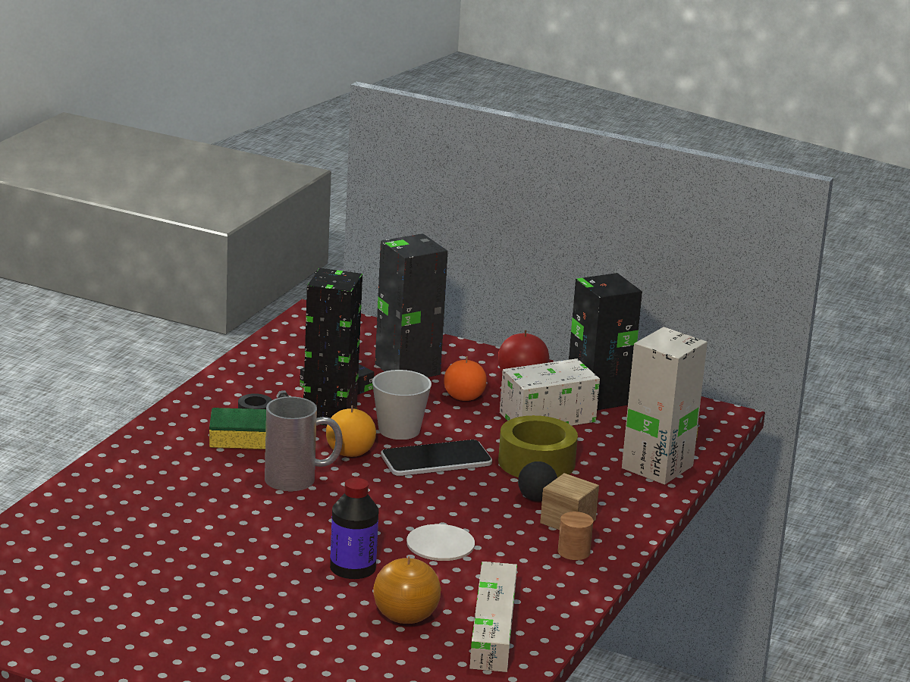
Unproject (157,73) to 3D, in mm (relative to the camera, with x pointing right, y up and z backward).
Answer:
(-778, 701, -5773)

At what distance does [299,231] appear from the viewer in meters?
5.134

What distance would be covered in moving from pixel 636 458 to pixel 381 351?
1.563 ft

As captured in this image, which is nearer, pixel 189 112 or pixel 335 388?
pixel 335 388

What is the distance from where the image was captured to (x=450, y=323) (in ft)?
12.208

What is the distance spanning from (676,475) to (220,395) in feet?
2.259

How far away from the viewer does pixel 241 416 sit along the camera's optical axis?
10.315 ft

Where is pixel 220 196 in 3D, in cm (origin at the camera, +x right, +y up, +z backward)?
(-53.4, 32.8, -502.0)

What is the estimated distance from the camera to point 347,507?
2.790 m

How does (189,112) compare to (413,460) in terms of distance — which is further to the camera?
(189,112)

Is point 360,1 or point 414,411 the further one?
point 360,1

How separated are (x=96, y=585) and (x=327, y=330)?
1.842 ft

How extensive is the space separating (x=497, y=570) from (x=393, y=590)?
6.22 inches

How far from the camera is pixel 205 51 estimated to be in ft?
19.391

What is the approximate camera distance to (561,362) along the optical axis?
3280mm

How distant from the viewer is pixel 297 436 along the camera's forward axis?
117.70 inches

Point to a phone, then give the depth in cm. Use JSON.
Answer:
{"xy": [436, 458], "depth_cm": 311.8}

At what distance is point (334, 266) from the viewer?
17.426 ft
